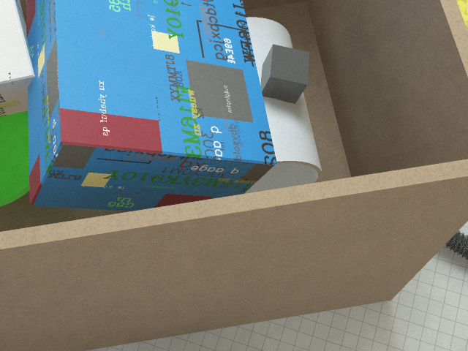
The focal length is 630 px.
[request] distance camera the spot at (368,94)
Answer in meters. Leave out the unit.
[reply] 0.384
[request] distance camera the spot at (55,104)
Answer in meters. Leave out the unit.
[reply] 0.241
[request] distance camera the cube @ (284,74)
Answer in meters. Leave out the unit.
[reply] 0.388
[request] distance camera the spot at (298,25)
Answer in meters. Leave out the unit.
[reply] 0.517
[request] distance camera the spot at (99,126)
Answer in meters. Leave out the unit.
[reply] 0.239
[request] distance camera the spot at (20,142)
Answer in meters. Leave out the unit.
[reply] 0.421
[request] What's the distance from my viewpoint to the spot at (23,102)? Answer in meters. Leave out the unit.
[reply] 0.324
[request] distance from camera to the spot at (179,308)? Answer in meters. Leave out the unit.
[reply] 0.349
